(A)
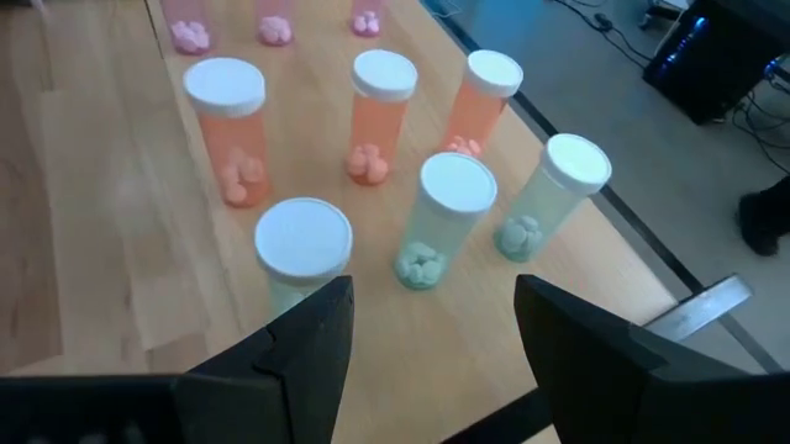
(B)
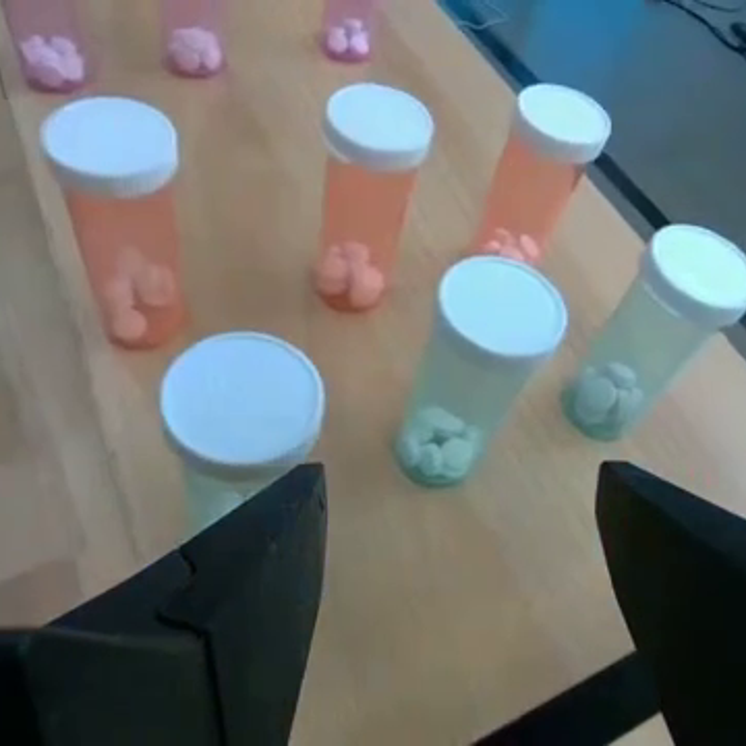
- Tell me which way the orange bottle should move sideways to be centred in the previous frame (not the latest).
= right
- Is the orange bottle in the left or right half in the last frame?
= left
